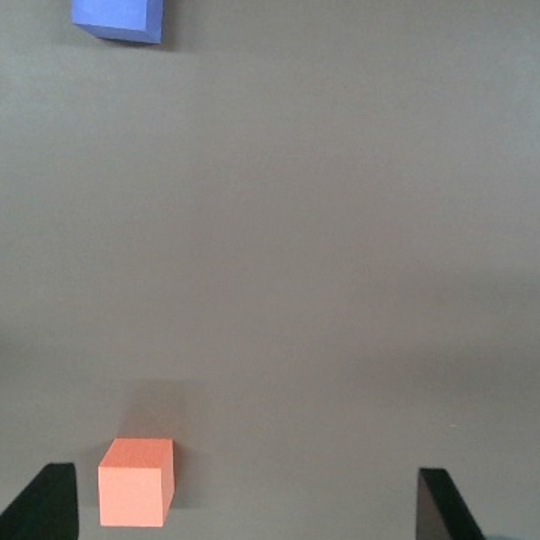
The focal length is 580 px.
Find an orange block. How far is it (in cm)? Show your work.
Pixel: (135, 470)
Edges: (136, 439), (136, 525)
Apparent span = 525 - 439 = 86 px
True span ≈ 8.2 cm
Distance from the camera = focal length · true span / apparent span = 580 · 8.2 / 86 = 55.3 cm
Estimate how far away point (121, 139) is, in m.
0.54
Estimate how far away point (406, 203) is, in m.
0.55
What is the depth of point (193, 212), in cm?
55.2
